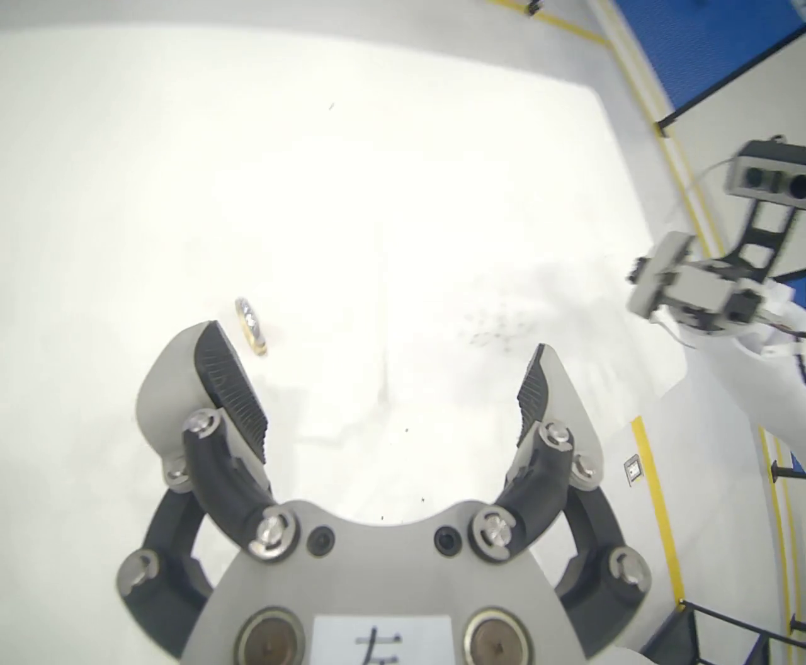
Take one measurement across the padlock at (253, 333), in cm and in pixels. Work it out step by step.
Real size ≈ 5.3 cm
Opposite edges: (241, 296), (261, 356)
Size in the image = √((261 − 241)² + (356 − 296)²) = 63 px
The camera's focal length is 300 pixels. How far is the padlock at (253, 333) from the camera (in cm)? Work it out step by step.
Depth = focal length × real size ÷ size in the image = 300 × 5.3 ÷ 63 = 25.2 cm
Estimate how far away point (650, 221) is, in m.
1.834
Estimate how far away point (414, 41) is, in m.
1.348
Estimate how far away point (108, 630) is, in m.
0.189
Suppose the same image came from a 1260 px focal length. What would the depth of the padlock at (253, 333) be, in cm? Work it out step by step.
Depth = focal length × real size ÷ size in the image = 1260 × 5.3 ÷ 63 = 106.0 cm
